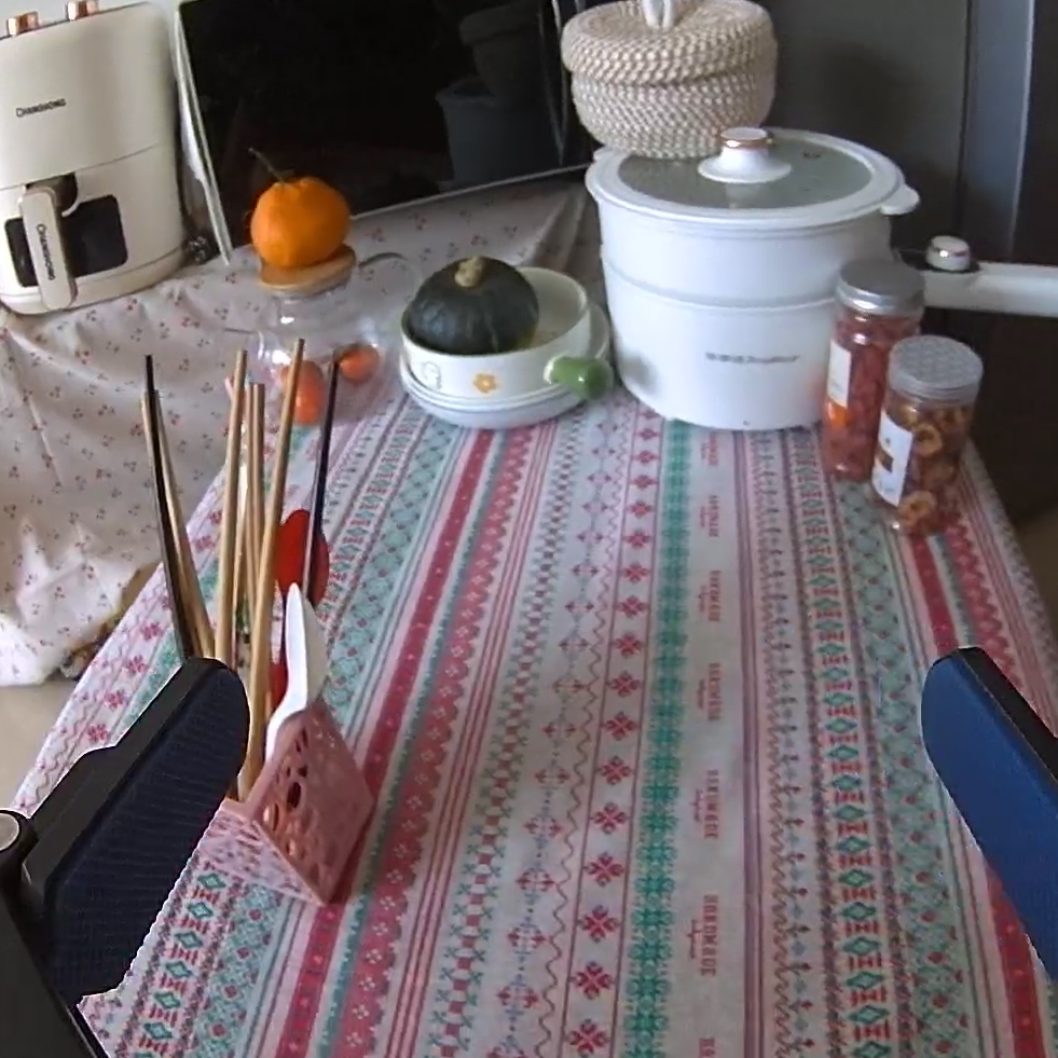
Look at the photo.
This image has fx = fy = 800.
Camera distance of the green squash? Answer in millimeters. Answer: 602 mm
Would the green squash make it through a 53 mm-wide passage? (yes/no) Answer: No
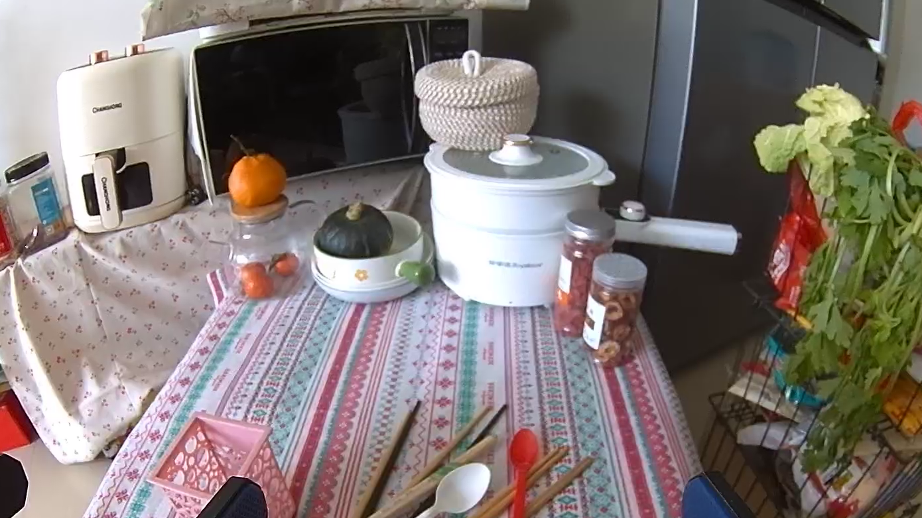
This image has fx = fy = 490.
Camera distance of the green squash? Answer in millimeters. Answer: 625 mm
